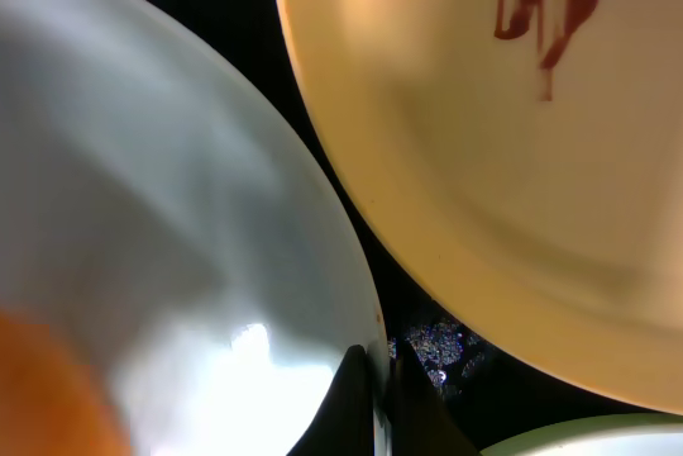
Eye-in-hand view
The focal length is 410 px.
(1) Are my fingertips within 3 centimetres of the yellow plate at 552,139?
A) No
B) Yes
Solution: A
